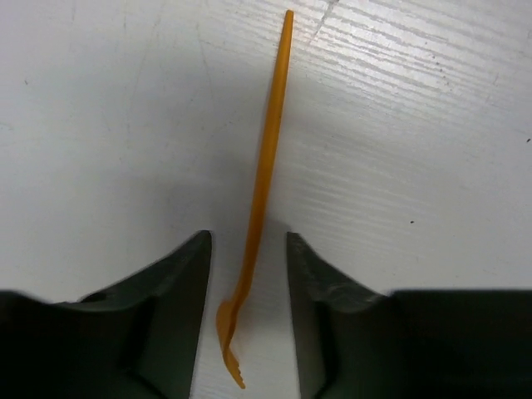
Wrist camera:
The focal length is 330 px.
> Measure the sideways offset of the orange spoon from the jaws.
1.1 centimetres left.
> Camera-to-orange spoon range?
17.2 centimetres.
